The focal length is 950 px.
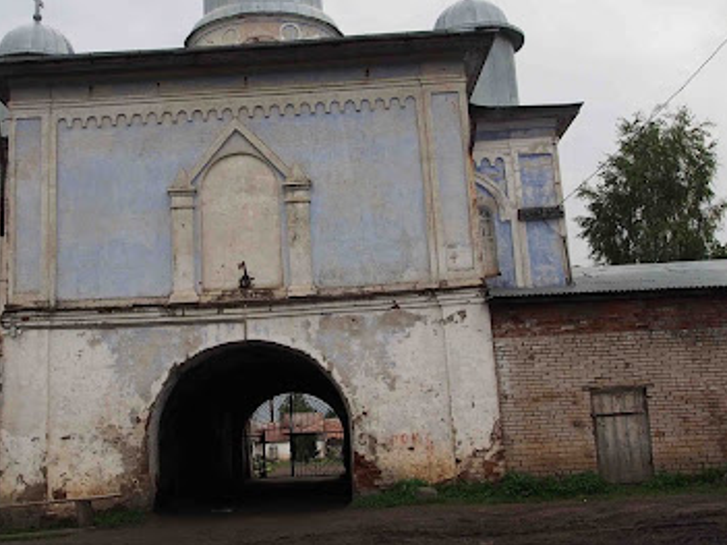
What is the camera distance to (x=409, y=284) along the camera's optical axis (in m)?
15.4

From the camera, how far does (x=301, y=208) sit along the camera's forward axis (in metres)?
15.6

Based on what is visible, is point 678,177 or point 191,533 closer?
point 191,533

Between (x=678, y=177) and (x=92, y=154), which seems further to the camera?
(x=678, y=177)

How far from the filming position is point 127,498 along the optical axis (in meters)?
14.7

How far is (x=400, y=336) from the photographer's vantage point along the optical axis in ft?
49.8

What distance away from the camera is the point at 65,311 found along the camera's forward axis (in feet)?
49.6

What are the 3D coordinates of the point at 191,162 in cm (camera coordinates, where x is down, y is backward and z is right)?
(-185, -1575, -289)

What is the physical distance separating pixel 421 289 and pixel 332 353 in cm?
175

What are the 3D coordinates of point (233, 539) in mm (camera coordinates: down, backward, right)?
(3419, -12188, -1679)

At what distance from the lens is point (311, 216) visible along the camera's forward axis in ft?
51.3

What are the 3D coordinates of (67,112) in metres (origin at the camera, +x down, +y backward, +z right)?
(-2.72, -15.82, -5.05)

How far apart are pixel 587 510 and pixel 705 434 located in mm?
3557

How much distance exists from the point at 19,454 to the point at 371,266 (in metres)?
6.34

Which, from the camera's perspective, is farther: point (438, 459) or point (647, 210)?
point (647, 210)

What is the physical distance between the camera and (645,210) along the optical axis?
32672 mm

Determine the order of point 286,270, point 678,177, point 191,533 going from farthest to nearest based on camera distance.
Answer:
point 678,177, point 286,270, point 191,533

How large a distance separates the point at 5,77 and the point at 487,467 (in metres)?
10.1

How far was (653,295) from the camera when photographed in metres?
15.4

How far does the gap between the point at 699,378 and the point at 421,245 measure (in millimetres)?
4785

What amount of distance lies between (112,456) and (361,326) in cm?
443

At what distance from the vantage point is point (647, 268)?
21137 millimetres

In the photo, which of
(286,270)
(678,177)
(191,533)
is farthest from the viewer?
(678,177)
